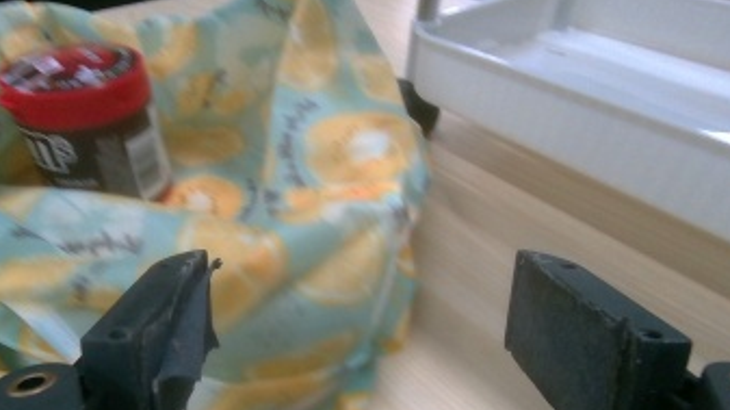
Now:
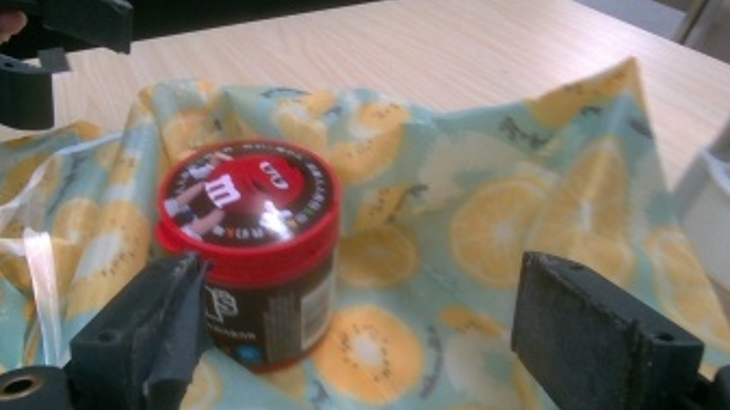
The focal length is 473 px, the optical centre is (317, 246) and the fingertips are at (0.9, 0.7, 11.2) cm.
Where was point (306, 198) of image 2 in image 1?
[113, 63]
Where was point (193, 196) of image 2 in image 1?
[24, 70]
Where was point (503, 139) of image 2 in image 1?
[261, 16]
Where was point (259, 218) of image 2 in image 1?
[75, 74]
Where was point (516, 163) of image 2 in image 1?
[278, 36]
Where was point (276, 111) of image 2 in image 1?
[90, 17]
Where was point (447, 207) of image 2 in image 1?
[246, 86]
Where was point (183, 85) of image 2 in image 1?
[13, 8]
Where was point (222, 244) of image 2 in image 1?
[48, 92]
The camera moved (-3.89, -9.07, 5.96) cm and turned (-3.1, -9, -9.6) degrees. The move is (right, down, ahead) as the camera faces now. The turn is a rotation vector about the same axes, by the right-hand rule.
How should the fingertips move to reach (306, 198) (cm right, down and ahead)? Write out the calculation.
Match in image 1: (113, 63)
Lens distortion: small
Without the rotation = (113, 63) rotated by (3.1, 9, 9.6) degrees = (226, 18)
Disparity in y = 18 − 198 = -180 px
Pixels from centre = 18 − 246 = -228 px
Depth = (focal length × move down − pixels from centre × move ahead) ÷ disparity = (473 × (-9.07) − (-228) × 5.96) ÷ (-180) = (-4290.11 − (-1358.88)) ÷ (-180) = -2931.23 ÷ (-180) = 16.3 cm
Right of the camera = (x − centre x) × depth ÷ focal length = (306 − 317) × 16.3 ÷ 473 = -0.4 cm
Down from the camera = (y − centre y) × depth ÷ focal length = (198 − 246) × 16.3 ÷ 473 = -1.7 cm
Offset = (right, down, depth) − fingertips = (-0.4, -1.7, 16.3) − (0.9, 0.7, 11.2) = (-1.3, -2.4, 5.1) cm
Between the fingers? no
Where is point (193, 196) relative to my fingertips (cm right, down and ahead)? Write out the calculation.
Match in image 1: (24, 70)
Lens distortion: small
Without the rotation = (24, 70) rotated by (3.1, 9, 9.6) degrees = (145, 16)
Disparity in y = 16 − 196 = -180 px
Pixels from centre = 16 − 246 = -230 px
Depth = (focal length × move down − pixels from centre × move ahead) ÷ disparity = (473 × (-9.07) − (-230) × 5.96) ÷ (-180) = (-4290.11 − (-1370.8)) ÷ (-180) = -2919.31 ÷ (-180) = 16.2 cm
Right of the camera = (x − centre x) × depth ÷ focal length = (193 − 317) × 16.2 ÷ 473 = -4.2 cm
Down from the camera = (y − centre y) × depth ÷ focal length = (196 − 246) × 16.2 ÷ 473 = -1.7 cm
Offset = (right, down, depth) − fingertips = (-4.2, -1.7, 16.2) − (0.9, 0.7, 11.2) = (-5.1, -2.4, 5.0) cm
Between the fingers? no
